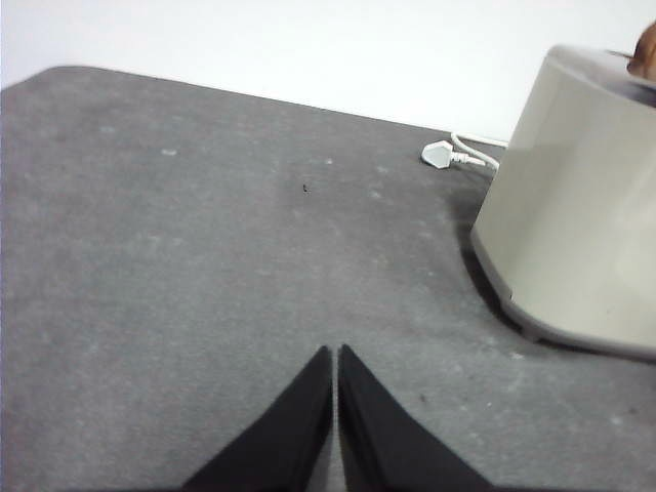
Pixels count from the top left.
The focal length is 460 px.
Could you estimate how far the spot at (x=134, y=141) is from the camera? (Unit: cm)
48.9
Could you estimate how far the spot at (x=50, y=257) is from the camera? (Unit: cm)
31.3
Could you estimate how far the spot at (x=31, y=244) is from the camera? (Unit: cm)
32.0
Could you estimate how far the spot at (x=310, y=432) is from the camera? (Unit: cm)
8.3
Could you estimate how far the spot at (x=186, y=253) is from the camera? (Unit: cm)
34.7
